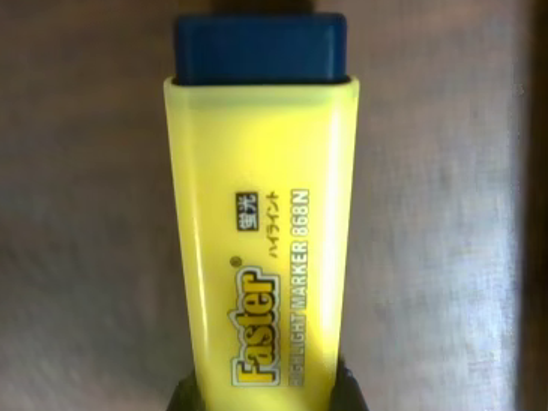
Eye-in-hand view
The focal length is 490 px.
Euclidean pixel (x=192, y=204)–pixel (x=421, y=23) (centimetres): 4.2
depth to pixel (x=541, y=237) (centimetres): 8.6
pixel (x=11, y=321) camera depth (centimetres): 9.2
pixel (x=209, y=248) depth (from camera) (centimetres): 6.6
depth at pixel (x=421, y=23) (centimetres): 7.2
